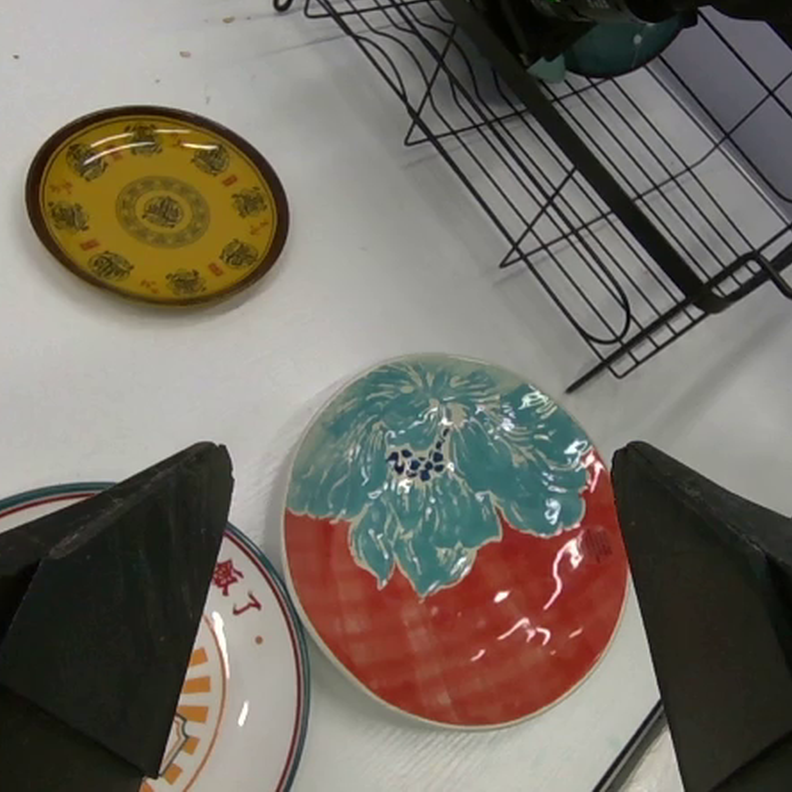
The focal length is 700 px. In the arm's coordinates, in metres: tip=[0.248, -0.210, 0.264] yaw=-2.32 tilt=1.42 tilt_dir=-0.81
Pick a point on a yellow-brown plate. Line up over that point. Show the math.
Yellow-brown plate: pixel (152, 200)
Going straight down, the gripper lands at: (264, 632)
Error right in the picture: about -0.101 m
Error up in the picture: about 0.251 m
Picture right, in the arm's axes = (cos(yaw), sin(yaw)) = (cos(-2.32), sin(-2.32)) = (-0.681, -0.732)
Picture up, in the arm's axes = (-sin(yaw), cos(yaw)) = (0.732, -0.681)
Move = error right * picture right + error up * picture up = -0.101 * (-0.681, -0.732) + 0.251 * (0.732, -0.681) = (0.253, -0.097) m
New position = tip + move = (0.248, -0.210) + (0.253, -0.097) = (0.501, -0.307) m
Distance to move = sqrt(0.253^2 + (-0.097)^2) = 0.271 m
Already lined up (within 0.02 m)? 0.271 >= 0.02, so no
